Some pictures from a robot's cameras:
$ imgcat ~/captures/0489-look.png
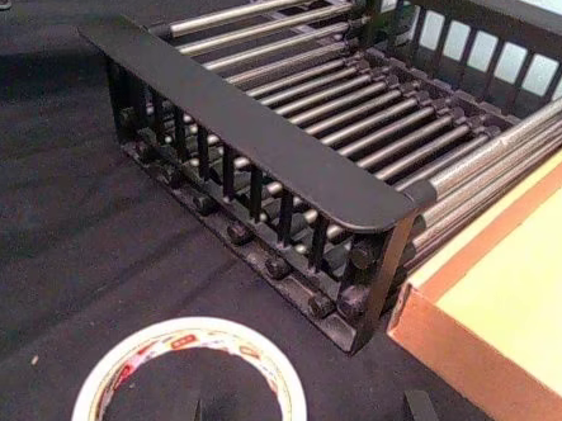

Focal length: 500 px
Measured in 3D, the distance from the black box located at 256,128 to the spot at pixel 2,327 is 6.0 in.
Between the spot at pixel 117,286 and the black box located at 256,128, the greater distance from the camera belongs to the spot at pixel 117,286.
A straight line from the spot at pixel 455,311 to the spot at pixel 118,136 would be 9.4 in long.
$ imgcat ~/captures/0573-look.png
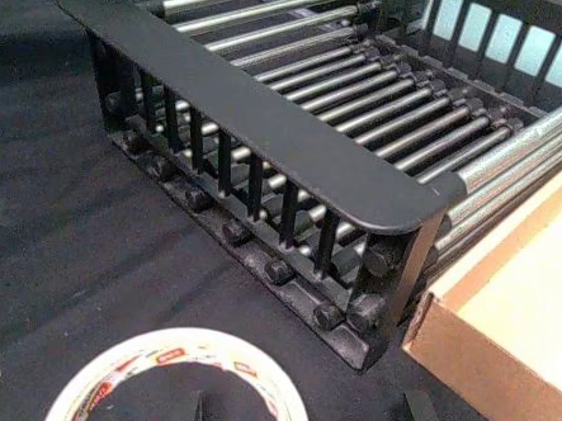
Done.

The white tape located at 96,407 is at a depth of 7.2 in.
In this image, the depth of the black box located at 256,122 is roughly 6.9 in.
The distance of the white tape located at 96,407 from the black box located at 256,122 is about 4.8 in.
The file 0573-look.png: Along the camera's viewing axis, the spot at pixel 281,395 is 7.0 in out.
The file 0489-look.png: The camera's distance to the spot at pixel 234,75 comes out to 15.4 in.
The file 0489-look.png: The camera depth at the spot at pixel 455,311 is 10.0 in.
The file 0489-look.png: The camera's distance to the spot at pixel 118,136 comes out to 13.4 in.
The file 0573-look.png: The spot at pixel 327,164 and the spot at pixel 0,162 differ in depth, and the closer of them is the spot at pixel 327,164.
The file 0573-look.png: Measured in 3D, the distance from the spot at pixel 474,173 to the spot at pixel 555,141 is 3.0 in.
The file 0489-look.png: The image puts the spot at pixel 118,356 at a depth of 8.3 in.
